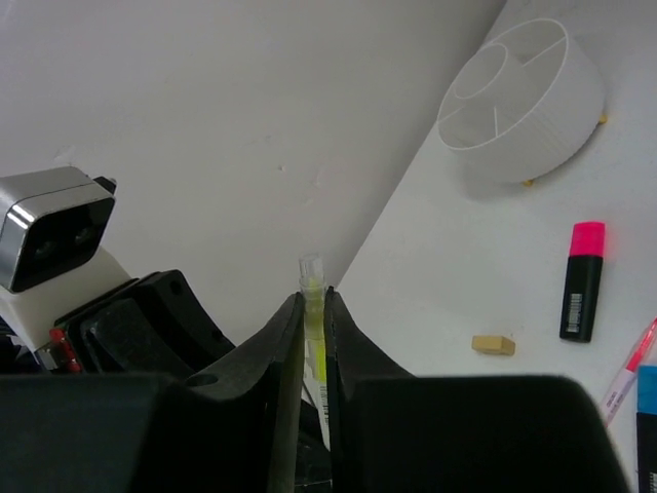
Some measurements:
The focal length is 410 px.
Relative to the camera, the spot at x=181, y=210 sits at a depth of 59.5 cm.
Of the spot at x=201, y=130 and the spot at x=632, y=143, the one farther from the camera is the spot at x=201, y=130.
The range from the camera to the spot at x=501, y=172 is 42.7 cm.
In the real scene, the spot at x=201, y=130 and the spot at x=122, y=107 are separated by 10.3 cm, point to point.
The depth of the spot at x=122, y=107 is 53.4 cm.
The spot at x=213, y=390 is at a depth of 6.3 cm.
